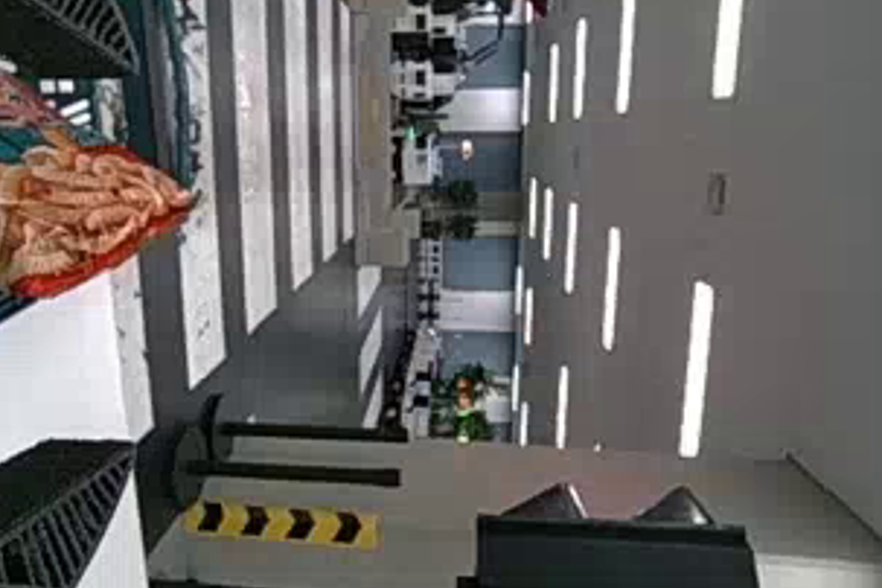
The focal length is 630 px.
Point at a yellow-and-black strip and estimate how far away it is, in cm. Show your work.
Pixel: (324, 528)
Edge pixels: (187, 516), (376, 532)
Size in pixels = √((376 − 187)² + (532 − 516)²) = 190 px
Physical size ≈ 77.7 cm
Distance from the camera = focal length × physical size / size in pixels = 630 × 77.7 / 190 = 257.6 cm
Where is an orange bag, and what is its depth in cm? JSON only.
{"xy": [24, 208], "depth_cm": 28.4}
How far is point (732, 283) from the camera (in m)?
3.679
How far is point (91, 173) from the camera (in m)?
0.328
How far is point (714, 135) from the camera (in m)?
3.953
